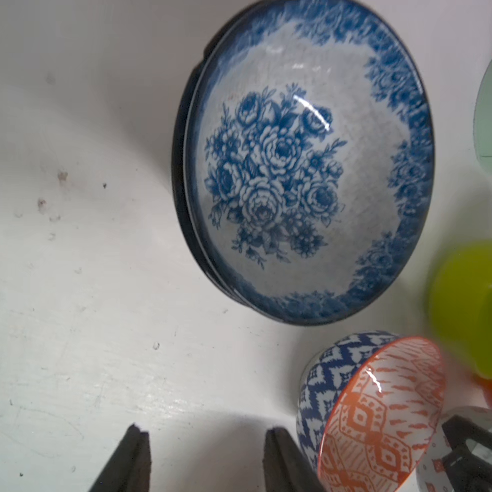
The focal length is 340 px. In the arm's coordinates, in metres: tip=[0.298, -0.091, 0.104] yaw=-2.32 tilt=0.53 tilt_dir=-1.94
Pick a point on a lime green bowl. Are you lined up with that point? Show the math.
Lime green bowl: at (487, 273)
Going straight down, the gripper lands at: (122, 306)
Gap right in the picture ≈ 0.256 m
Gap up in the picture ≈ -0.009 m, ignoring height (the point only appears above the landing spot because of the viewpoint)
Picture right, in the arm's axes = (cos(yaw), sin(yaw)) = (cos(-2.32), sin(-2.32)) = (-0.681, -0.732)
Picture up, in the arm's axes = (-sin(yaw), cos(yaw)) = (0.732, -0.681)
Move = gap right × picture right + gap up × picture up = 0.256 × (-0.681, -0.732) + (-0.009) × (0.732, -0.681) = (-0.181, -0.181) m
New position = tip + move = (0.298, -0.091) + (-0.181, -0.181) = (0.117, -0.272) m
Distance to move = √((-0.181)² + (-0.181)²) = 0.256 m
Lined up (within 0.02 m)? 0.256 ≥ 0.02, so no
